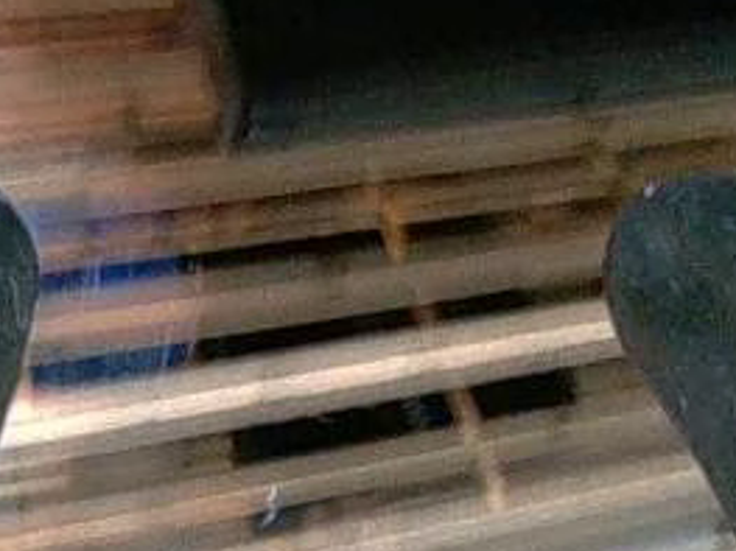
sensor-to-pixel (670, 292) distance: 0.098 metres
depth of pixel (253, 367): 0.330 metres
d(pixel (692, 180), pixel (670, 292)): 0.009 metres
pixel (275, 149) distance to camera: 0.367 metres
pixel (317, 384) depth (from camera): 0.338 metres
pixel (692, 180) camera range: 0.096 metres
